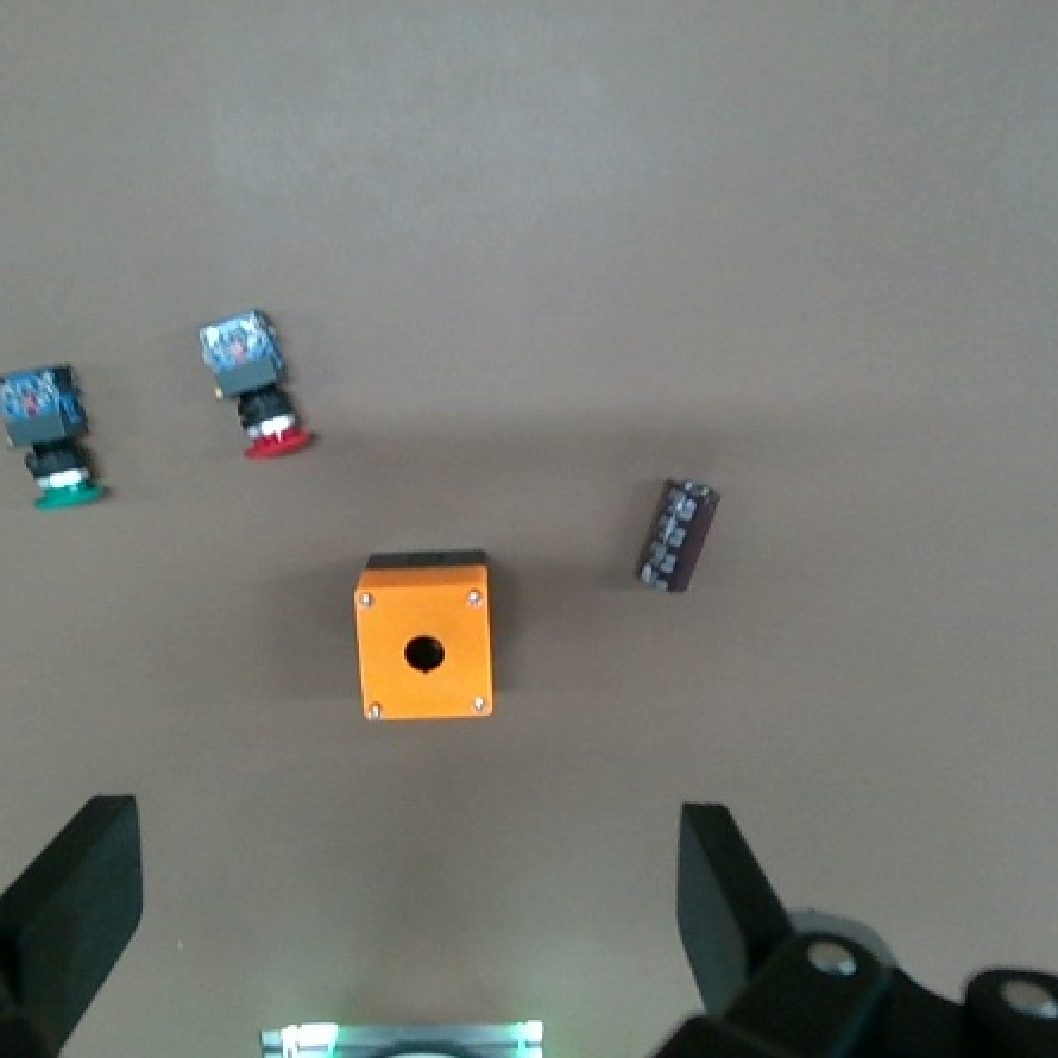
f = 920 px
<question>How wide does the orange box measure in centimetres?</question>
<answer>7.2</answer>
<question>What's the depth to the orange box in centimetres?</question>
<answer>49.6</answer>
